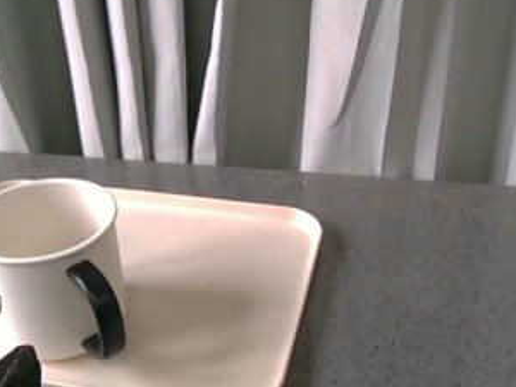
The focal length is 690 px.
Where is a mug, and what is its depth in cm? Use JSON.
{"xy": [67, 301], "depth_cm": 40.1}
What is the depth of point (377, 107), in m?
0.584
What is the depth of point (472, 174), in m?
0.639
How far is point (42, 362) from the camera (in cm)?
43.6
